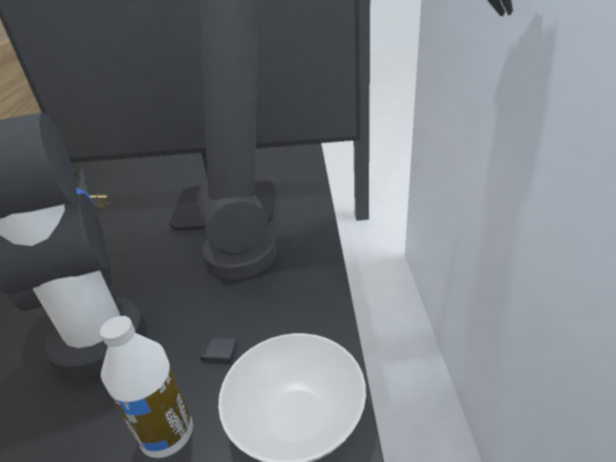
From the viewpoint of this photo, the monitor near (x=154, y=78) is 0.842 m away.
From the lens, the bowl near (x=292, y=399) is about 0.597 m away.
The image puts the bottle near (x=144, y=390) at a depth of 0.481 m.
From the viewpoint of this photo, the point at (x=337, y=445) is 0.486 m away.
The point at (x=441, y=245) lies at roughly 1.400 m from the camera.
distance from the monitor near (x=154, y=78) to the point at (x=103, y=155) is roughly 0.205 m
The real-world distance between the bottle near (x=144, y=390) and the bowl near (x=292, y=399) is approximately 0.200 m.
